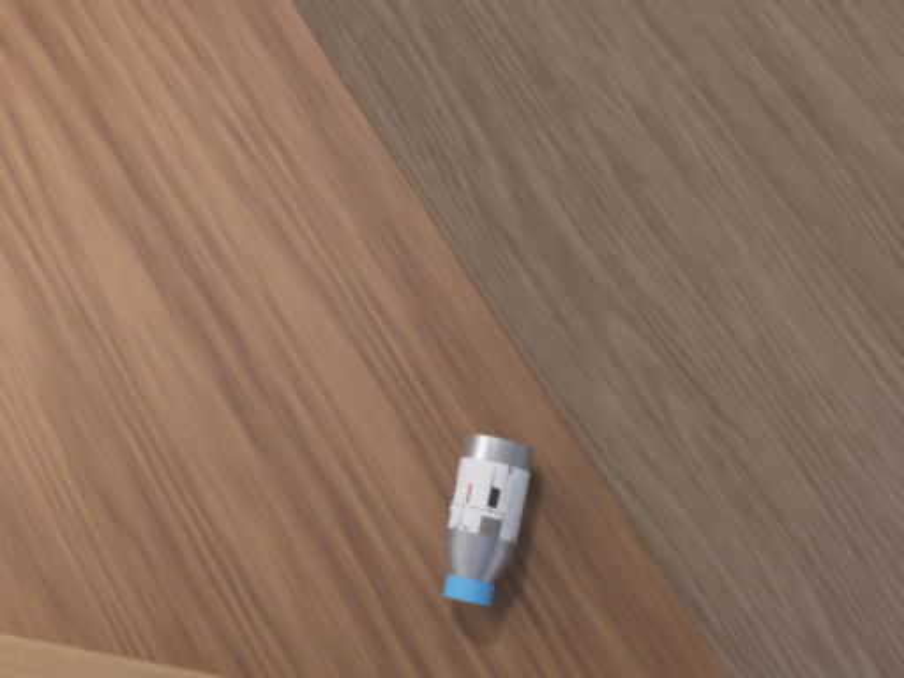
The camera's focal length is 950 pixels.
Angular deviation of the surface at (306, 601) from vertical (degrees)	90
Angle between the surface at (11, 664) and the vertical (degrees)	90
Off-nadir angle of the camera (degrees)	14
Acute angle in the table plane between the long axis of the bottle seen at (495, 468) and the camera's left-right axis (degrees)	77
